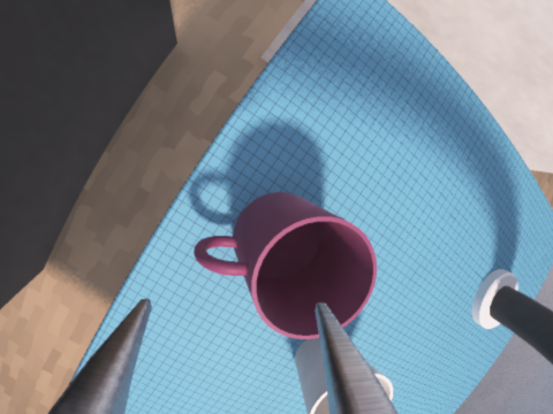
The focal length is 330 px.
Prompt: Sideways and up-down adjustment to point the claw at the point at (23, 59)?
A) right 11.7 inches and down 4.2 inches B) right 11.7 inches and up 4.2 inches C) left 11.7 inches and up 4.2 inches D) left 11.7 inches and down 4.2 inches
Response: C)

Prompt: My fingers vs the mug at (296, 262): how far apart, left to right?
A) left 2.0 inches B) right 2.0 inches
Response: B)

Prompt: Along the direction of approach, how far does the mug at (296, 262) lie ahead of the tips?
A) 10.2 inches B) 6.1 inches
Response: B)

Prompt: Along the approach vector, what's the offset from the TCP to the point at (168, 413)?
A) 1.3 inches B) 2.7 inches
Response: B)

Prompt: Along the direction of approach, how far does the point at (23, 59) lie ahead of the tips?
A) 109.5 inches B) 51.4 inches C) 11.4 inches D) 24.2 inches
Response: C)

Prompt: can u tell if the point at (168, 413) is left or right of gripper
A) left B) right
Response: A)

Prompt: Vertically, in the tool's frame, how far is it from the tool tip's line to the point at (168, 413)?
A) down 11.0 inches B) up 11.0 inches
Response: A)

